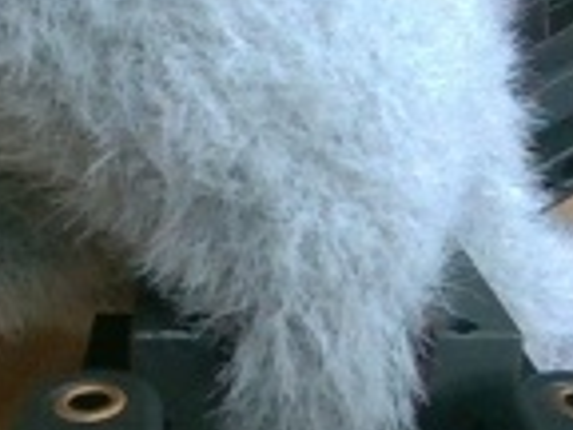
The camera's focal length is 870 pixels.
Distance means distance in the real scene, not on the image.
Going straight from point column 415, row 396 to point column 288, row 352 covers 0.5 in.
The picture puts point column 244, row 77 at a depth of 3.2 in.
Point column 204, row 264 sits 3.2 in from the camera.
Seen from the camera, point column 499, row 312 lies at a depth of 3.3 in.
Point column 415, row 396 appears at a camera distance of 3.2 in.
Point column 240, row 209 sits 3.1 in from the camera.
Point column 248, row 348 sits 3.2 in from the camera.
